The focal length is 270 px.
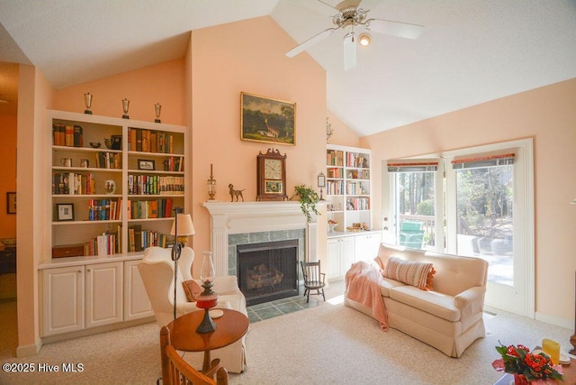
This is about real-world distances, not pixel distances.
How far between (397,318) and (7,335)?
14.7ft

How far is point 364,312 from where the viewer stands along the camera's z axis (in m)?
3.55

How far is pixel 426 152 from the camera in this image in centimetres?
478

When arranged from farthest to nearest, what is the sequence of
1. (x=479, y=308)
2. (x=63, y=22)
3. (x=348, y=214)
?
(x=348, y=214), (x=479, y=308), (x=63, y=22)

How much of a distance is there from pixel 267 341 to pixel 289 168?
2.49 meters

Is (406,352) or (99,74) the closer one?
(406,352)

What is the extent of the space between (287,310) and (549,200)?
3.70m

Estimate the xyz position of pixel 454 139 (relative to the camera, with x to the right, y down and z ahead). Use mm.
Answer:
(2743, -872, 4363)

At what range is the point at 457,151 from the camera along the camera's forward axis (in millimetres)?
4309

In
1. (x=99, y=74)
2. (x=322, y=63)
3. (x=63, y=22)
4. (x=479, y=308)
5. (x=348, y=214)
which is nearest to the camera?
(x=63, y=22)

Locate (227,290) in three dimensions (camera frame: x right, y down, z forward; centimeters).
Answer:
(-72, 116, 315)

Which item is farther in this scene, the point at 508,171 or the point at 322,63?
the point at 322,63

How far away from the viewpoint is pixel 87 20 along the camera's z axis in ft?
7.94

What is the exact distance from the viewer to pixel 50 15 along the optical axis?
7.14 ft

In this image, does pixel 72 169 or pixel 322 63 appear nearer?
pixel 72 169

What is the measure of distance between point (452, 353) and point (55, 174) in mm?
4759

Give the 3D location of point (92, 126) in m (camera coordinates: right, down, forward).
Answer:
(-2.61, -0.88, 3.54)

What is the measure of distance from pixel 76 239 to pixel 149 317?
139cm

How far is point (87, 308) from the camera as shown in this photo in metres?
3.04

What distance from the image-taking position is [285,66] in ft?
14.3

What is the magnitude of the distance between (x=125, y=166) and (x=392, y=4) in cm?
383

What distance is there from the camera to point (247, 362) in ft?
8.46

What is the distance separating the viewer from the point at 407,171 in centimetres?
492
